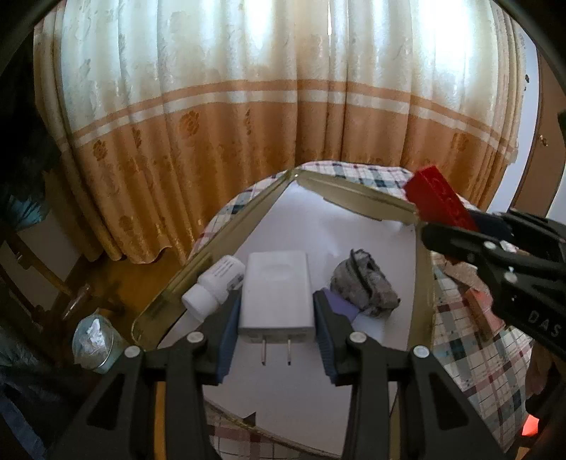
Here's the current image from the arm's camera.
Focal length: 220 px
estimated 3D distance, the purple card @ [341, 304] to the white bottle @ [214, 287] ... 10.3 cm
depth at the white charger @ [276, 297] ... 10.9 cm
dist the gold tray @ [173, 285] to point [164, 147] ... 61.9 cm
